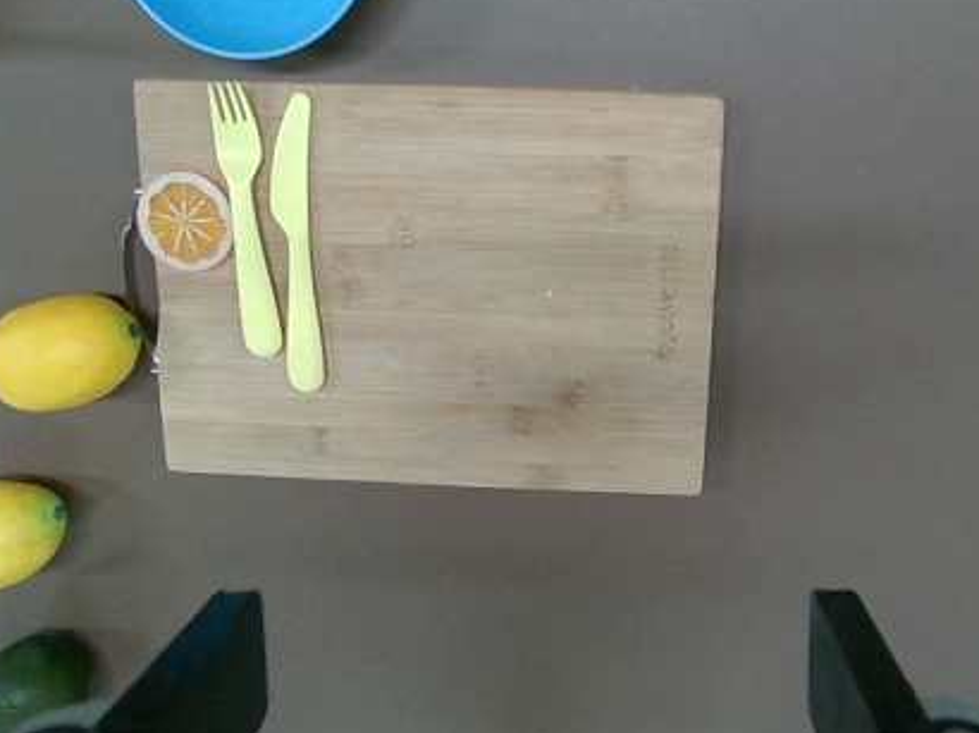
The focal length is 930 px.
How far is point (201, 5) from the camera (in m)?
0.49
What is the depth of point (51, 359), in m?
0.51
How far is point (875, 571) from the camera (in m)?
0.58
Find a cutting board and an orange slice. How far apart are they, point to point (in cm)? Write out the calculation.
Cutting board: pixel (519, 239), depth ≈ 53.3 cm
Orange slice: pixel (185, 208), depth ≈ 53.2 cm
Gap in the image plane ≈ 19.4 cm
Depth gap = 53.3 − 53.2 = 0.1 cm
Distance = √(gap in the image plane² + depth gap²) = √(19.4² + 0.1²) = 19.4 cm
